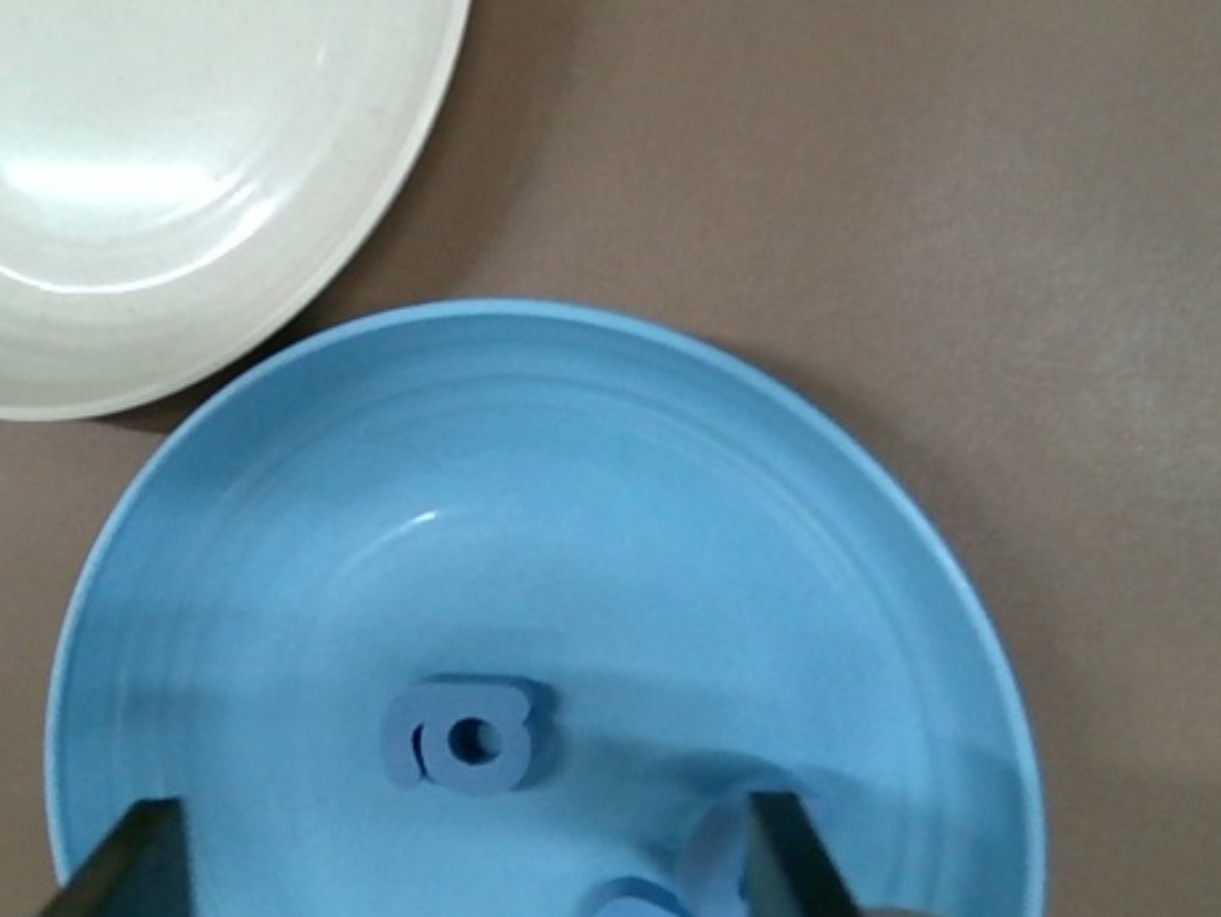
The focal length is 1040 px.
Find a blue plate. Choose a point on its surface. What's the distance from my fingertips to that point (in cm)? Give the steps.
Where the fingertips would meet: pixel (467, 817), depth ~ 16.4 cm
Blue plate: pixel (558, 491), depth ~ 21.5 cm
Ahead = object depth - fingertip depth = 21.5 - 16.4 = 5.1 cm
Right of the fingertips ~ 1.6 cm
Down from the fingertips ~ -4.9 cm
Straight-line distance = sqrt(ahead**2 + right**2 + down**2) = sqrt(5.1**2 + 1.6**2 + (-4.9)**2) = 7.3 cm
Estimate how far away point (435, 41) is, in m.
0.206
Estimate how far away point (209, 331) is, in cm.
22.0
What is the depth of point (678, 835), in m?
0.212
